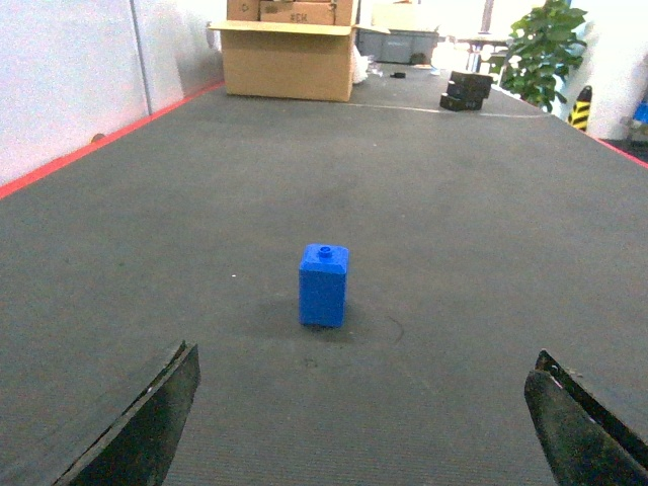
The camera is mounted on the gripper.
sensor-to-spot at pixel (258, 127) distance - 112.8 centimeters
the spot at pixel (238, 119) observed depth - 119.1 centimeters
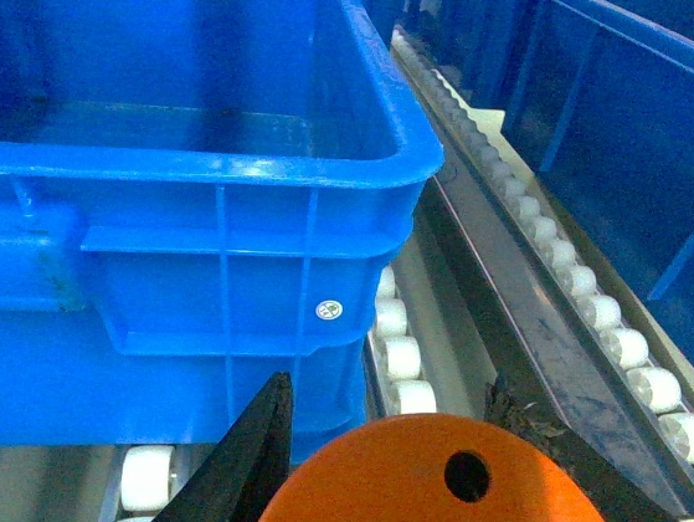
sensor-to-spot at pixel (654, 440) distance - 31.6 centimeters
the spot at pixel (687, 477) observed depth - 29.2 centimeters
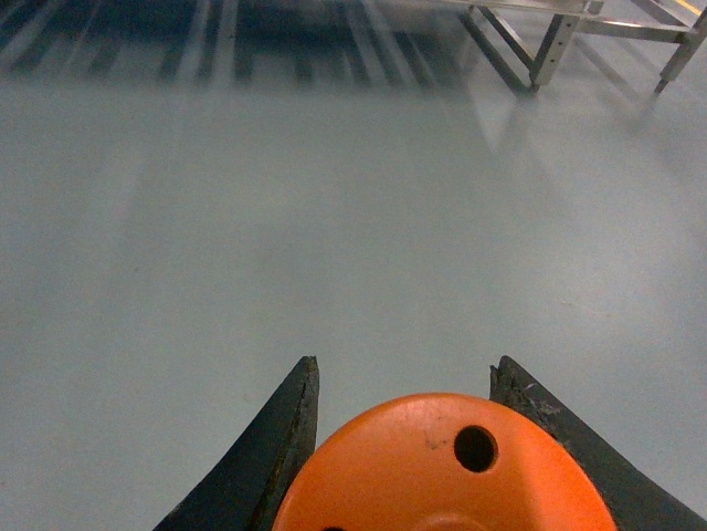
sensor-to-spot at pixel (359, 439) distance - 6.6 centimeters
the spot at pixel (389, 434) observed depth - 6.6 centimeters
